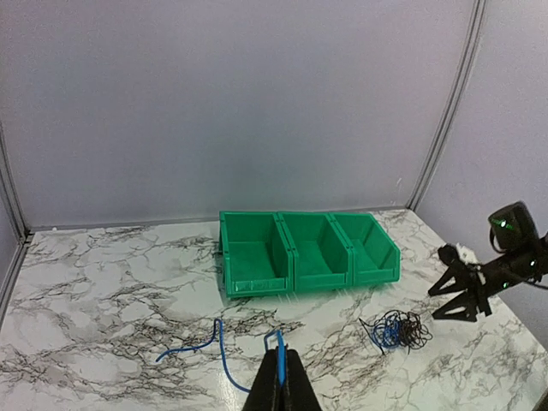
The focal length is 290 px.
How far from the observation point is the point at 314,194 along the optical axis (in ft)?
2.59

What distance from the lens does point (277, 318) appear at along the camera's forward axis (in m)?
0.48

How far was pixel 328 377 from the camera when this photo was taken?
395 millimetres

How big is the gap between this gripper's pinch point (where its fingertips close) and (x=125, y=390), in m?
0.37

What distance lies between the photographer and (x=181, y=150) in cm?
58.8

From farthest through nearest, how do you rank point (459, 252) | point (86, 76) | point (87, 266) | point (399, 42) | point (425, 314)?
point (399, 42) → point (425, 314) → point (87, 266) → point (86, 76) → point (459, 252)

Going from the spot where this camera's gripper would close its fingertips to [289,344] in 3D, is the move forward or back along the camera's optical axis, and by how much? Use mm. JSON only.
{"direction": "forward", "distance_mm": 346}

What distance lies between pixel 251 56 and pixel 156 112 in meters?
0.22

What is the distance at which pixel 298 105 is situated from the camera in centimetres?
62.5

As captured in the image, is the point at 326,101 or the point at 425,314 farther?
the point at 326,101

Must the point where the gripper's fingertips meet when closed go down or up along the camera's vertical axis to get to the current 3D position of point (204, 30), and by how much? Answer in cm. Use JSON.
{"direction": "up", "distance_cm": 39.6}

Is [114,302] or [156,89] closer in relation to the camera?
[114,302]

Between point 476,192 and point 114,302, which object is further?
point 476,192

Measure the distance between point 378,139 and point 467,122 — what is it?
316mm

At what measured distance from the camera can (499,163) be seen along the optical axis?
0.65 meters

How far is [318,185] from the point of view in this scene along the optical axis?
77.6 centimetres

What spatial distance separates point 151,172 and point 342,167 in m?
0.49

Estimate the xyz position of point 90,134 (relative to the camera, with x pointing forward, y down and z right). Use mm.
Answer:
(490, -157, -386)

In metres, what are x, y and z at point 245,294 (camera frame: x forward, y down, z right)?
(0.480, 0.144, -0.059)

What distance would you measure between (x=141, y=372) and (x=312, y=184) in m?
0.60

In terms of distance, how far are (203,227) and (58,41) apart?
514 millimetres

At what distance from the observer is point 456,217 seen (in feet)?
2.63

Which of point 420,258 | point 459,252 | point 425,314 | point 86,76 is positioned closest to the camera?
point 459,252

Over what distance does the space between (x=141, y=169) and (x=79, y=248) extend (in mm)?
223

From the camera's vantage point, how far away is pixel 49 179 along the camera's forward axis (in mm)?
498

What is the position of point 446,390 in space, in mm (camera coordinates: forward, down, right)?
(381, 313, 292)

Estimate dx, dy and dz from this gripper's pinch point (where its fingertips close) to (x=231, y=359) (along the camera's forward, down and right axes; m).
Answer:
(0.305, 0.172, -0.074)
